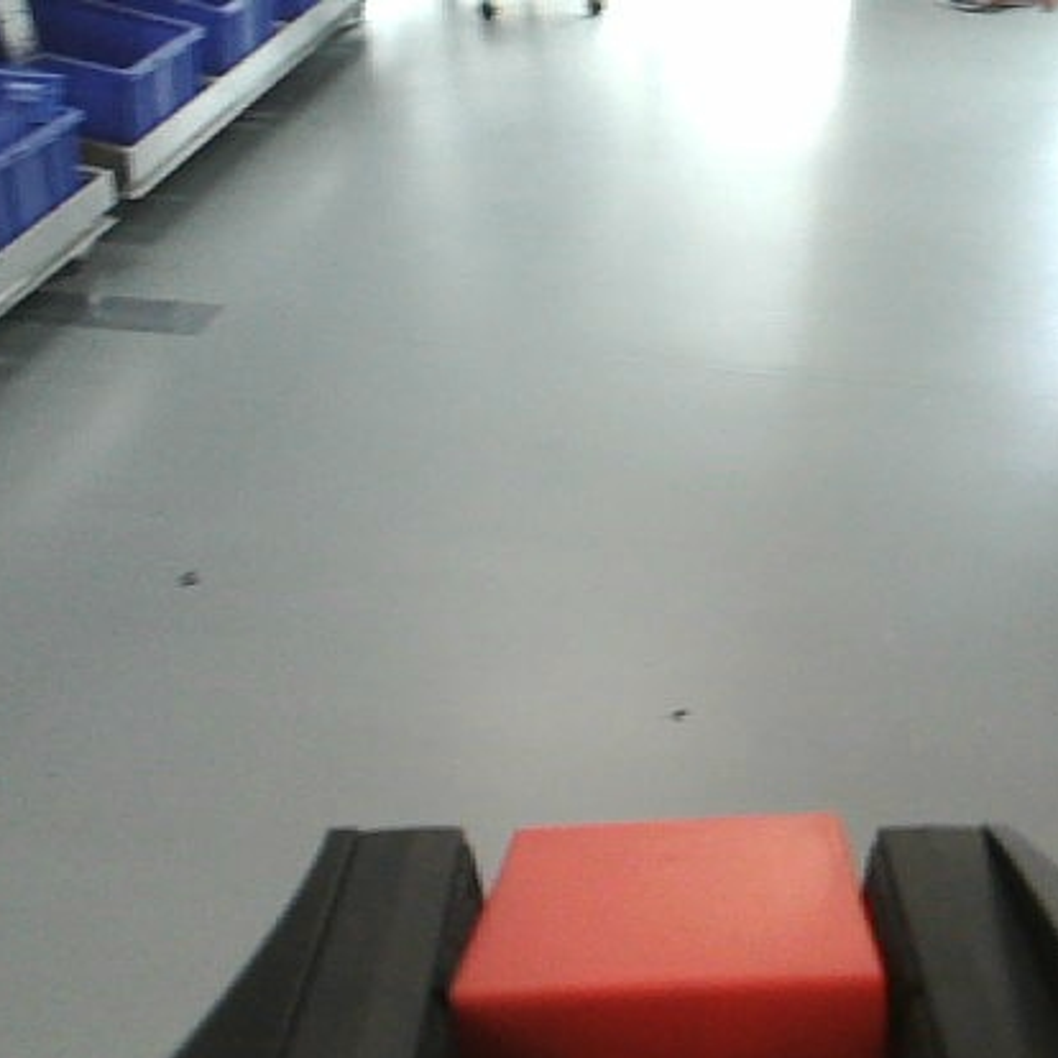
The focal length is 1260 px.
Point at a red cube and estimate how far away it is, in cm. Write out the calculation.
Pixel: (673, 982)
Edge pixels: (458, 1025), (885, 1020)
Apparent span = sqrt((885 - 458)^2 + (1025 - 1020)^2) = 427 px
Real span: about 3.3 cm
Depth = focal length * real span / apparent span = 1260 * 3.3 / 427 = 9.7 cm
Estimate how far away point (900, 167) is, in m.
3.112
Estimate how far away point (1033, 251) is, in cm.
271.9
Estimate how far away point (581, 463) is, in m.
2.057
